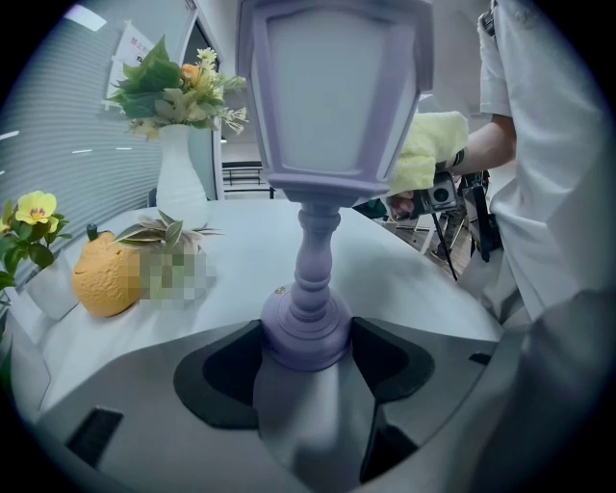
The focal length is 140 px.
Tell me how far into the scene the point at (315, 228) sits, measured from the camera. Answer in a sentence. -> I'd say 2.4 in.
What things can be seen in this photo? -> Purple lantern-style lamp, white vase of flowers, orange fruit-like object, yellow flower, potted-looking plant, yellow cloth, table, part of a person, black-tipped gripper
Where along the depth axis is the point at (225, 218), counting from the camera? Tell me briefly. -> 13.0 in, roughly.
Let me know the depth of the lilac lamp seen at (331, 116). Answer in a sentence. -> The camera is 1.2 in from the lilac lamp seen at (331, 116).
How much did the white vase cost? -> The photo can't show what the vase cost.
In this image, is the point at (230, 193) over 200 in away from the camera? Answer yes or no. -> No.
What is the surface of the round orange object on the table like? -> Bumpy and dimpled
